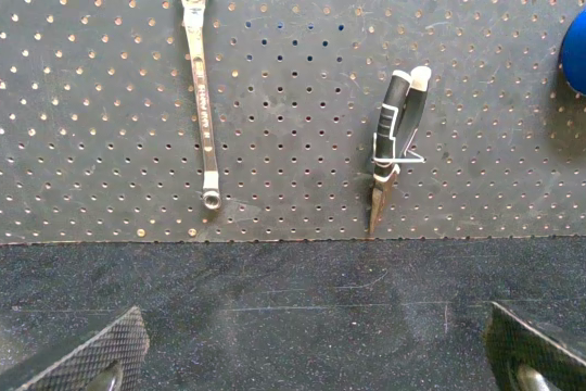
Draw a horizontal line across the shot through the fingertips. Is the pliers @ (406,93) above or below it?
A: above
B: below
A

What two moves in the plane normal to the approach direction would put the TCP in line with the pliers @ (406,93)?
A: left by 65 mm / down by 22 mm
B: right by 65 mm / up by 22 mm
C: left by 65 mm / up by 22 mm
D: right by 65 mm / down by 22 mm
B

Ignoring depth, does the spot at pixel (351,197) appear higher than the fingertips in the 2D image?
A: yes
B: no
A

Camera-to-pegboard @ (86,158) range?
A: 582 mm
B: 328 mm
B

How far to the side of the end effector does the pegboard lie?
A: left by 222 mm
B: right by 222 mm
A

